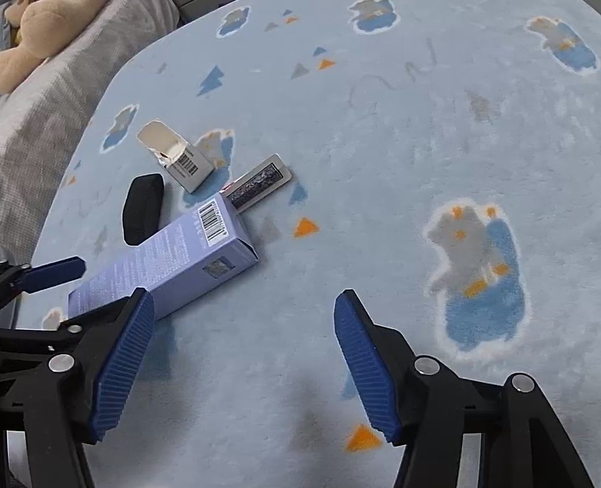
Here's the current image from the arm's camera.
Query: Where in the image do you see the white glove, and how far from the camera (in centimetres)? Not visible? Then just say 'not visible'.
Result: not visible
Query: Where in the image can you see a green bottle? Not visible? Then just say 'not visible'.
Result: not visible
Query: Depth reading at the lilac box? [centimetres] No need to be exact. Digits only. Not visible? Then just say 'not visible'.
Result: 20
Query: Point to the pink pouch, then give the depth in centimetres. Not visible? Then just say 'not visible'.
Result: not visible
